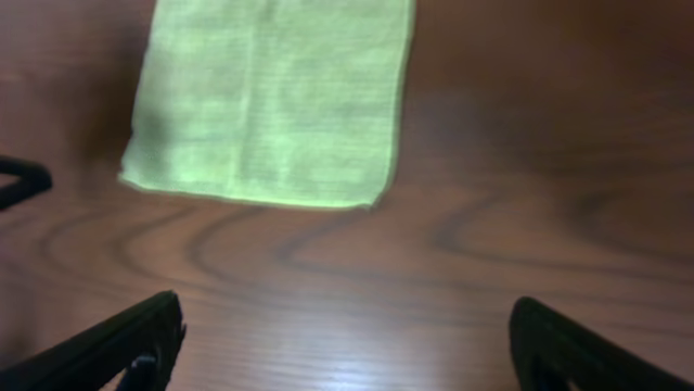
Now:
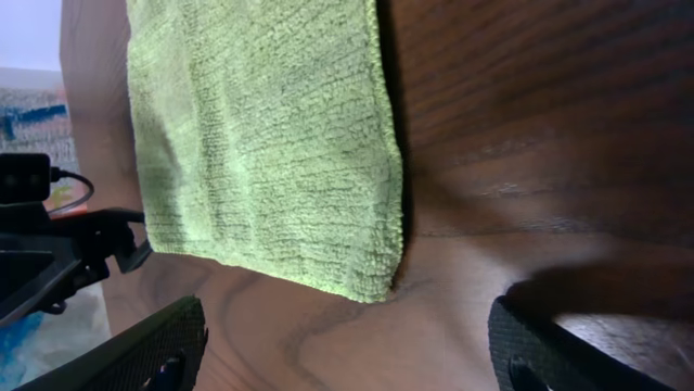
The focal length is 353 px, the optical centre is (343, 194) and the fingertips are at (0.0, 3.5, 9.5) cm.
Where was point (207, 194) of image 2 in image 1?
[240, 150]
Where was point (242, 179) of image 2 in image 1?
[284, 146]
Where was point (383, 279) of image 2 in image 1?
[377, 198]
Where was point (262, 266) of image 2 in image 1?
[285, 196]
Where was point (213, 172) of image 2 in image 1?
[250, 138]
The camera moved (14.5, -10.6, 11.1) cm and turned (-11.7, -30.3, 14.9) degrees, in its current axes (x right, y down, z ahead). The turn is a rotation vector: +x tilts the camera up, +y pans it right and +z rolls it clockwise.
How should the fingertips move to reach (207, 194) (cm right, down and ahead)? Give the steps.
Same point in image 1: (240, 150)
Lens distortion: small
With the camera's turn undone = (240, 150) rotated by (11.7, 30.3, -14.9) degrees = (411, 79)
Disparity in x = 411 − 207 = 204 px
Pixels from centre = 411 − 343 = 68 px
Depth = (focal length × move right − pixels from centre × move ahead) ÷ disparity = (353 × 14.5 − 68 × 11.1) ÷ 204 = (5118.5 − 754.8) ÷ 204 = 4363.7 ÷ 204 = 21.4 cm
Right of the camera = (x − centre x) × depth ÷ focal length = (207 − 343) × 21.4 ÷ 353 = -8.2 cm
Down from the camera = (y − centre y) × depth ÷ focal length = (194 − 194) × 21.4 ÷ 353 = 0.0 cm
Offset = (right, down, depth) − fingertips = (-8.2, 0.0, 21.4) − (0.0, 3.5, 9.5) = (-8.2, -3.5, 11.9) cm
If I closed now, would that point be between the fingertips? no
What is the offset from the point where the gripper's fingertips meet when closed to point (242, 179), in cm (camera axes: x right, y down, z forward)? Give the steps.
Same point in image 1: (284, 146)
Lens distortion: small
With the camera's turn undone = (284, 146) rotated by (11.7, 30.3, -14.9) degrees = (455, 57)
Disparity in x = 455 − 242 = 213 px
Pixels from centre = 455 − 343 = 112 px
Depth = (focal length × move right − pixels from centre × move ahead) ÷ disparity = (353 × 14.5 − 112 × 11.1) ÷ 213 = (5118.5 − 1243.2) ÷ 213 = 3875.3 ÷ 213 = 18.2 cm
Right of the camera = (x − centre x) × depth ÷ focal length = (242 − 343) × 18.2 ÷ 353 = -5.2 cm
Down from the camera = (y − centre y) × depth ÷ focal length = (179 − 194) × 18.2 ÷ 353 = -0.8 cm
Offset = (right, down, depth) − fingertips = (-5.2, -0.8, 18.2) − (0.0, 3.5, 9.5) = (-5.2, -4.3, 8.7) cm
If I closed now, would that point be between the fingertips? no
